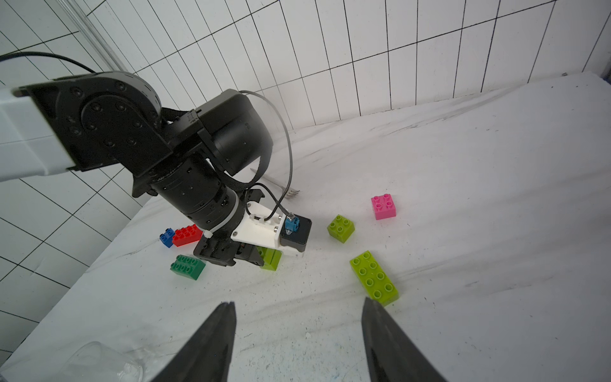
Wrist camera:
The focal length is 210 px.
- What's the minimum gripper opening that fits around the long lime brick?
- 3.3cm
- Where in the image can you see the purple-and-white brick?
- Not visible
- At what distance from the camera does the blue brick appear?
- 49.3cm
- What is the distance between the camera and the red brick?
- 47.6cm
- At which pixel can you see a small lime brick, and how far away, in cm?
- 341,228, 34.8cm
